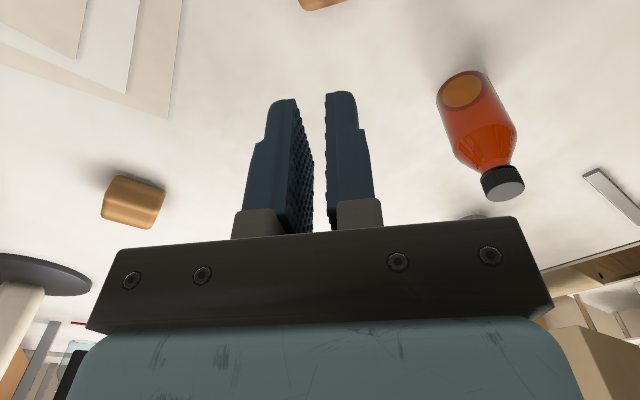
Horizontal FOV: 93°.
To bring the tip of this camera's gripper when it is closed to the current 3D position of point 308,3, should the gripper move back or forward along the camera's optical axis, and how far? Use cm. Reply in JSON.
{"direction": "forward", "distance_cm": 12.2}

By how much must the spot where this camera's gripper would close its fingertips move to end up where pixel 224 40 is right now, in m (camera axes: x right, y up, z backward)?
(-0.098, 0.137, -0.187)

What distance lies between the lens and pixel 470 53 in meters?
0.326

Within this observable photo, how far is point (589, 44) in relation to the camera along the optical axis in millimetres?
318

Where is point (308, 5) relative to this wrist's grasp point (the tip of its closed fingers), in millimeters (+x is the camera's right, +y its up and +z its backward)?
(-9, 133, -124)

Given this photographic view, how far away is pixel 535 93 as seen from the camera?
14.39 inches

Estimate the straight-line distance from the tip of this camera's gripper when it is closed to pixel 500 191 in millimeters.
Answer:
221

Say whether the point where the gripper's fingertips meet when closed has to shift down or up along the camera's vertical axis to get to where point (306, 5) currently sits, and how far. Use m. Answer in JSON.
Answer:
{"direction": "up", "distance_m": 0.133}

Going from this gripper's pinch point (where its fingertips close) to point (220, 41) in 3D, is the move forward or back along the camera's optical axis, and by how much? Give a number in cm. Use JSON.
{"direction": "forward", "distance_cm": 18.8}

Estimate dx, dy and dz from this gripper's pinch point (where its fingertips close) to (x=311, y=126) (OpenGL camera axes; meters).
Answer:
(-0.011, 0.070, -0.280)

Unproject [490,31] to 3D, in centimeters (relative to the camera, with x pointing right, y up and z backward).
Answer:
(17.2, 17.0, -30.7)

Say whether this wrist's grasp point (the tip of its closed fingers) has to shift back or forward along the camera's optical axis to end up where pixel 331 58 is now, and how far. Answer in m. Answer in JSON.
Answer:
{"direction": "forward", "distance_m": 0.202}

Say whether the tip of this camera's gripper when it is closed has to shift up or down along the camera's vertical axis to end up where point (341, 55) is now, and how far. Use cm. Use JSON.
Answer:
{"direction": "up", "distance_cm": 12.7}

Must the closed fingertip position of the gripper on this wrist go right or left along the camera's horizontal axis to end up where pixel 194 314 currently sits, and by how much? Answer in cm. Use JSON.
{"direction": "left", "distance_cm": 2.6}

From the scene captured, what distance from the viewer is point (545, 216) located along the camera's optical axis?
588 millimetres

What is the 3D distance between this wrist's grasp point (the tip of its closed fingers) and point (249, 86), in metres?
0.266

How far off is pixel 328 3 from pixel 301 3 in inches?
0.88

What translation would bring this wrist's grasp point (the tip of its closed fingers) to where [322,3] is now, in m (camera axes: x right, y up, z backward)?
(0.002, 0.134, -0.123)
